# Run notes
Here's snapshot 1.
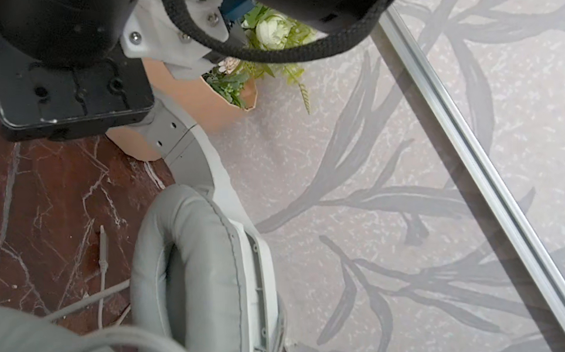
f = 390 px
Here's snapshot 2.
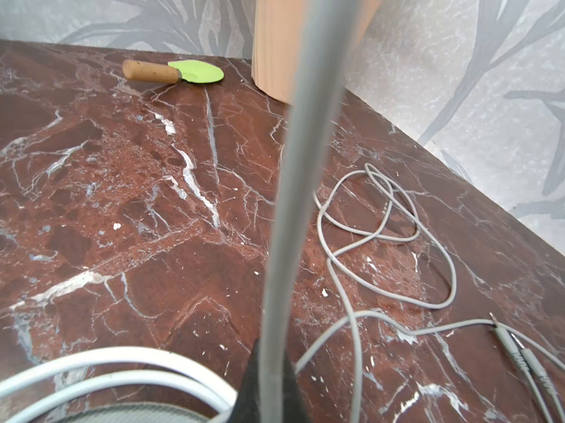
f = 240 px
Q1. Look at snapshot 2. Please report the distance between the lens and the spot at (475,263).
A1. The distance between the lens and the spot at (475,263) is 322 mm.

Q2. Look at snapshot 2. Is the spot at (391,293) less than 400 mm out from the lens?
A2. Yes.

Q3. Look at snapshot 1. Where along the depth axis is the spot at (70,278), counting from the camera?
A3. The camera's distance to the spot at (70,278) comes out to 398 mm.

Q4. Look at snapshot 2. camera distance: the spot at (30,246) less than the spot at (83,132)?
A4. Yes.

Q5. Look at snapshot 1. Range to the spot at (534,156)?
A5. The camera's distance to the spot at (534,156) comes out to 614 mm.

